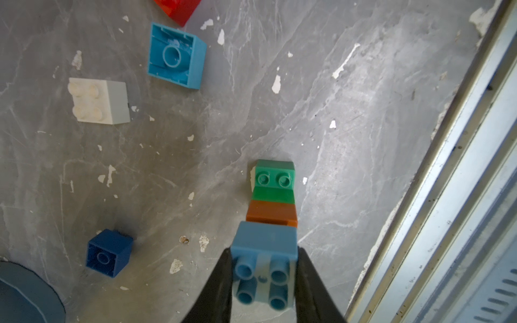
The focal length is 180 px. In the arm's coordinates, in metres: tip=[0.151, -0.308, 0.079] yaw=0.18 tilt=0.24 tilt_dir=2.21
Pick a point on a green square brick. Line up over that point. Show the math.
Green square brick: pixel (273, 173)
Going straight down, the gripper lands at: (260, 258)
Error right in the image ≈ 0.006 m
Error up in the image ≈ 0.026 m
Image right, in the arm's axes = (cos(yaw), sin(yaw)) = (cos(0.18), sin(0.18)) = (0.984, 0.179)
Image up, in the arm's axes = (-sin(yaw), cos(yaw)) = (-0.179, 0.984)
Move = error right * image right + error up * image up = 0.006 * (0.984, 0.179) + 0.026 * (-0.179, 0.984) = (0.001, 0.027) m
Goal = tip + move = (0.151, -0.308) + (0.001, 0.027) = (0.152, -0.281) m
Distance to move = sqrt(0.001^2 + 0.027^2) = 0.027 m
Lined up before moving (within 0.02 m)? 0.027 >= 0.02, so no
